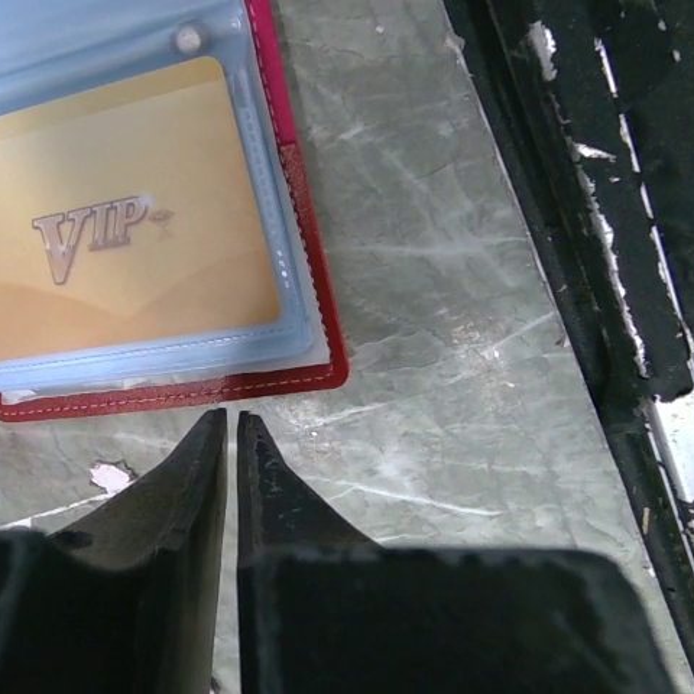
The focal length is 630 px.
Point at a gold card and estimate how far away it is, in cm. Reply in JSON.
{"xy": [74, 203], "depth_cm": 13.3}
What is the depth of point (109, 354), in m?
0.149
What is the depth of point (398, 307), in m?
0.141
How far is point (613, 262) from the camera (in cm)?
12.5
